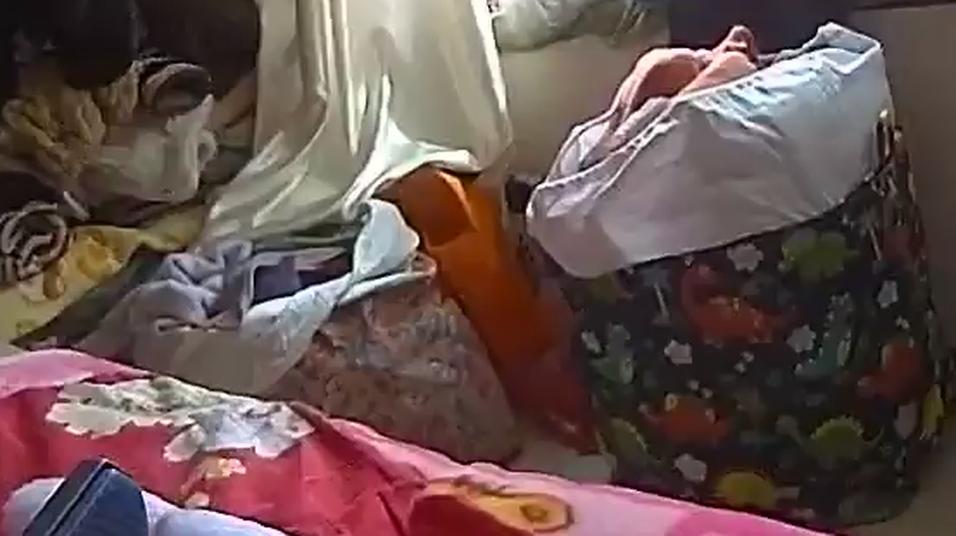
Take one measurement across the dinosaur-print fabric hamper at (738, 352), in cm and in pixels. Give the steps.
Physical span ≈ 48.6 cm
Edge pixels: (588, 387), (933, 309)
Span in pixels = sqrt((933 - 588)^2 + (387 - 309)^2) = 354 px
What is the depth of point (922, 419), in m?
1.374
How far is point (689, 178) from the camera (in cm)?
126.6
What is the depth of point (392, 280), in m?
1.619
